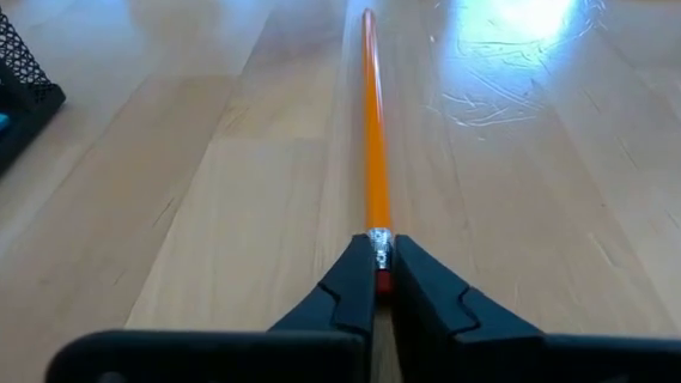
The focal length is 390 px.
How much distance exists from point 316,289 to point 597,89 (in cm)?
17.3

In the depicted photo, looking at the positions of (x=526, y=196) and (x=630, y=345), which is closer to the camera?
(x=630, y=345)

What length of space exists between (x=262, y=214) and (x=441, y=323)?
8.7 centimetres

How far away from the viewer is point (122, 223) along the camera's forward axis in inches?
5.36

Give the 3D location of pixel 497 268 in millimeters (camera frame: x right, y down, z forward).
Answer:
(47, 23, 115)

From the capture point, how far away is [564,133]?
0.15 meters

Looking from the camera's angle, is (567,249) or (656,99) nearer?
(567,249)

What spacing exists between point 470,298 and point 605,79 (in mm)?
166

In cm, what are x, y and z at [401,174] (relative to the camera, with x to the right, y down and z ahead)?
(2.3, -0.7, 14.5)

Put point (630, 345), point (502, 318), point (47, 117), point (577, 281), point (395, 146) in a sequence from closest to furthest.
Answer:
point (630, 345)
point (502, 318)
point (577, 281)
point (395, 146)
point (47, 117)

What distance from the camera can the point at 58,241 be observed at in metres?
0.13

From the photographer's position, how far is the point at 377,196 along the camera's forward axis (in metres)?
0.13

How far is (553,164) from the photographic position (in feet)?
0.47

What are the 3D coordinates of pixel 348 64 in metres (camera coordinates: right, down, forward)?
(0.005, -0.067, 0.204)

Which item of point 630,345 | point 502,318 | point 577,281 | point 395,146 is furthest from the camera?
point 395,146

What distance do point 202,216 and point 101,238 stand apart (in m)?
0.03

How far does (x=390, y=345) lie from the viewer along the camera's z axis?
0.326 ft

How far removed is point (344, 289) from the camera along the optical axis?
0.07m

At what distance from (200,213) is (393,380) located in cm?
8.5

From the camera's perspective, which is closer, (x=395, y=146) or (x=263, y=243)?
(x=263, y=243)

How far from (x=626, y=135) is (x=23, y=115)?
0.834ft

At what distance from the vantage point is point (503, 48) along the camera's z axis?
8.05 inches

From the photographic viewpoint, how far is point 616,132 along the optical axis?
0.15 m
